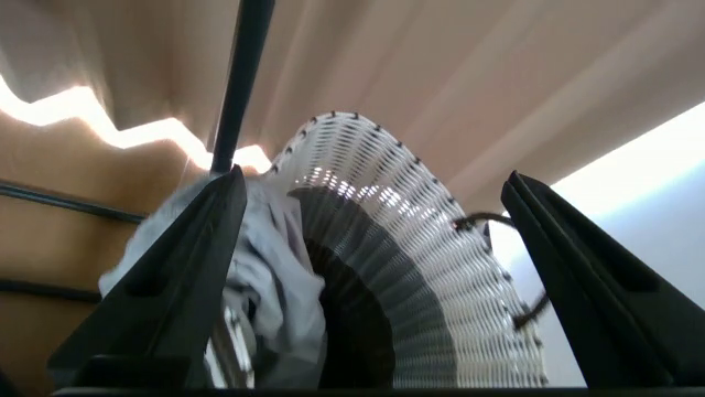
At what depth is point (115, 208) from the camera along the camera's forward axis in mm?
588

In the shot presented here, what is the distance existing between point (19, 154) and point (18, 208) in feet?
0.287

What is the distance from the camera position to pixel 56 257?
533 mm

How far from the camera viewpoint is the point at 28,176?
0.544 m

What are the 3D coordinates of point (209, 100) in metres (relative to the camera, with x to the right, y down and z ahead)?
(-0.248, -0.172, 0.619)

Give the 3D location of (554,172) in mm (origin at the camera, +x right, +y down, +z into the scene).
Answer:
(478, -63, 836)

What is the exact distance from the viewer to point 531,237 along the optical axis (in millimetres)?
143

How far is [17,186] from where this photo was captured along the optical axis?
1.751 ft

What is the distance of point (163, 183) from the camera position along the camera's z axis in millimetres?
636

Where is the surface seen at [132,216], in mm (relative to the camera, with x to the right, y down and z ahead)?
(-369, 29, 594)

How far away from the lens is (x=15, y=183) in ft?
1.753

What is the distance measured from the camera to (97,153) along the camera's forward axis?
1.961ft

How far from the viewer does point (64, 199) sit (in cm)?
55.8
